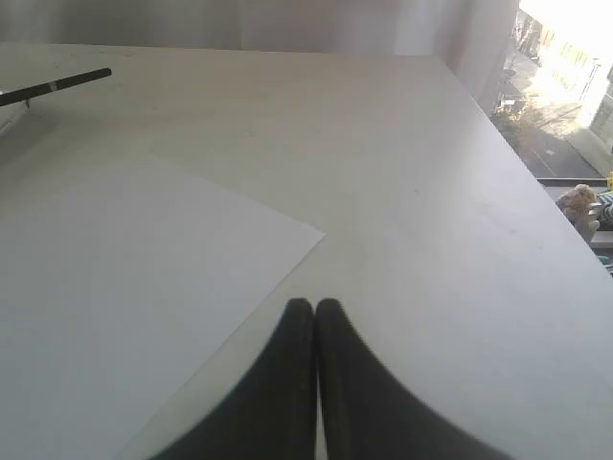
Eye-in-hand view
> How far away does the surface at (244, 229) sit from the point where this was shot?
approximately 36.9 cm
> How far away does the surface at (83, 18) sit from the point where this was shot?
approximately 71.4 cm
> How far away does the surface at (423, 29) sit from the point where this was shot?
approximately 75.5 cm
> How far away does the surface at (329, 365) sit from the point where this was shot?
approximately 8.6 cm
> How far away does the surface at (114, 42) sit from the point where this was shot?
approximately 74.1 cm
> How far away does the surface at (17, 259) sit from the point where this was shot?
approximately 32.5 cm
